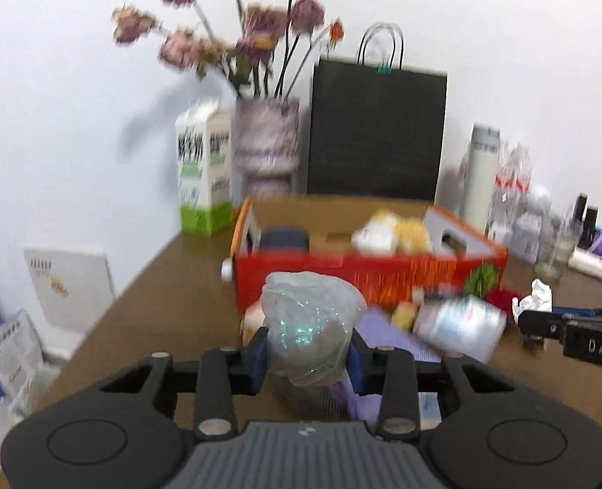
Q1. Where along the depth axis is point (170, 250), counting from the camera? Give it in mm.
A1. 473 millimetres

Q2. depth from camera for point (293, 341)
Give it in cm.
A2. 12.3 centimetres

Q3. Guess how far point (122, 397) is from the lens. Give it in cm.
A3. 6.3 centimetres

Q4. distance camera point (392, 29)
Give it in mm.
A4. 551 millimetres

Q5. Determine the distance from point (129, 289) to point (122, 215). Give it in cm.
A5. 48.9 centimetres

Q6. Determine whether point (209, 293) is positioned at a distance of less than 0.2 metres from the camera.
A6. no

